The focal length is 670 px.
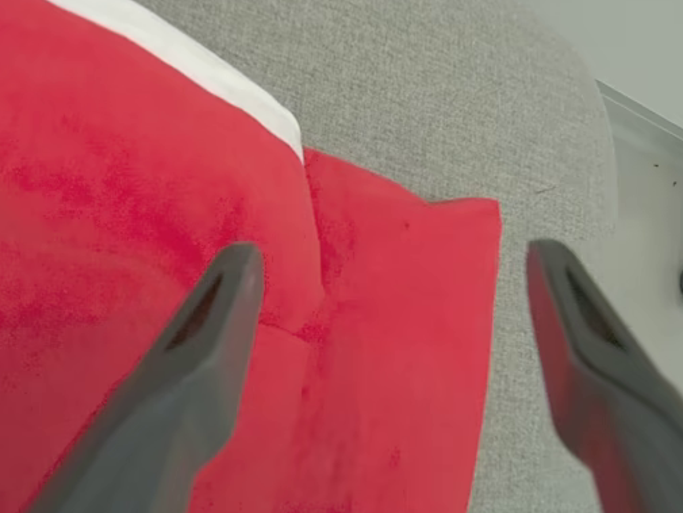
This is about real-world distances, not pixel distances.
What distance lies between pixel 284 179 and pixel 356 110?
75mm

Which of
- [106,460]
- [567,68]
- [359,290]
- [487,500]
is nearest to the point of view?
[106,460]

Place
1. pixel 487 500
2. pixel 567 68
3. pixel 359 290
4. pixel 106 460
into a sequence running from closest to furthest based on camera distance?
pixel 106 460
pixel 359 290
pixel 487 500
pixel 567 68

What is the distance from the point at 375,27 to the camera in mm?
283

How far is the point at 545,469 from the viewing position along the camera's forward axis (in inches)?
11.24

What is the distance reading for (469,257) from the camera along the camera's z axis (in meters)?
0.25

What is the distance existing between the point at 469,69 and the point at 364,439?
0.18 m

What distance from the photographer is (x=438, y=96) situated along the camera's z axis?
0.961ft

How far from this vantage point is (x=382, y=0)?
28.9 centimetres

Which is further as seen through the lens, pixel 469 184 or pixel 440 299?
pixel 469 184

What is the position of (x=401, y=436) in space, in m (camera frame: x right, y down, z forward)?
(0.019, 0.056, 0.216)

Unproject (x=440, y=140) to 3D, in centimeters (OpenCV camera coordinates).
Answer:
(4.3, -5.0, 28.7)

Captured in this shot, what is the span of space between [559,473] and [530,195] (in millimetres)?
120

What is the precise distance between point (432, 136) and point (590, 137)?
93mm

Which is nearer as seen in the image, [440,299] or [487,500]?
[440,299]

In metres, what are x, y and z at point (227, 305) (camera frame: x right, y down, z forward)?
(-0.015, 0.007, 0.095)

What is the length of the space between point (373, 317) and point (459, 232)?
0.170ft

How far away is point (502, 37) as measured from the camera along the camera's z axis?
32.4 cm

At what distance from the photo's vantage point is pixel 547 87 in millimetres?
330

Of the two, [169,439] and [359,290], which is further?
[359,290]

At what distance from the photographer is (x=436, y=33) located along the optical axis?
30.2 centimetres

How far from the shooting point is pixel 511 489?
275 mm

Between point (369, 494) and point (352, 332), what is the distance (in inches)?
1.90
